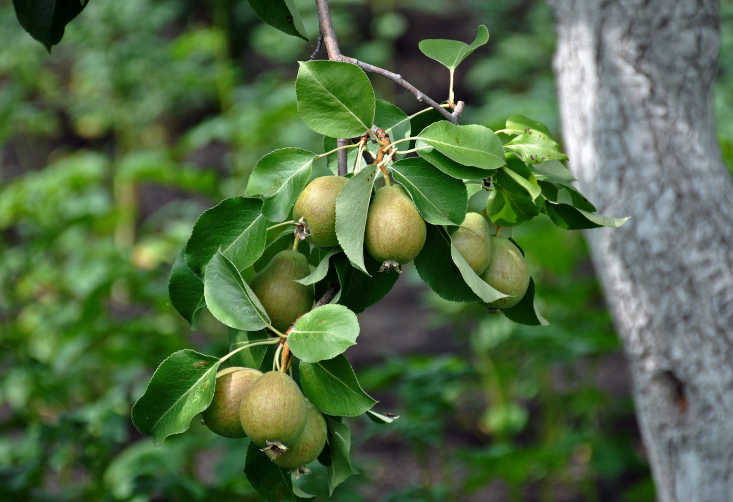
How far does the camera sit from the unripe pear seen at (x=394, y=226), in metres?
0.632 m

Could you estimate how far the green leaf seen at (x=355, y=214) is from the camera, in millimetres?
633 mm

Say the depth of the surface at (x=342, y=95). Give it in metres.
0.656 m

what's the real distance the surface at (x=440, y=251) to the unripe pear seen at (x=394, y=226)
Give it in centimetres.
6.7 cm

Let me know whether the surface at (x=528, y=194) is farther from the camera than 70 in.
no

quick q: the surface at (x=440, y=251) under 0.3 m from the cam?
no

